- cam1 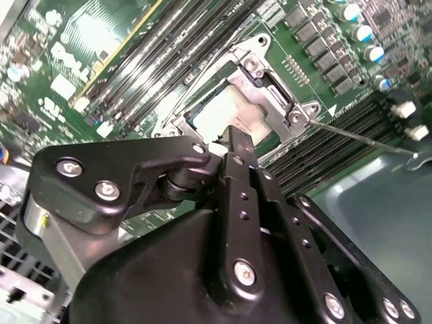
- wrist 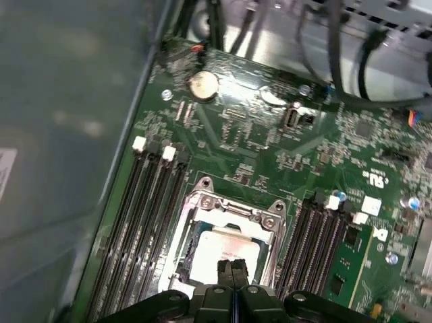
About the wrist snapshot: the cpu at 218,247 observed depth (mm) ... 186
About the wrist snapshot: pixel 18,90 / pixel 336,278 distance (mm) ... 203
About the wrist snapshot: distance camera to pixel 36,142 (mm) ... 99
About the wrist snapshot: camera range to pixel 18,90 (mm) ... 83
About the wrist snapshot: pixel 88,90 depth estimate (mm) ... 125
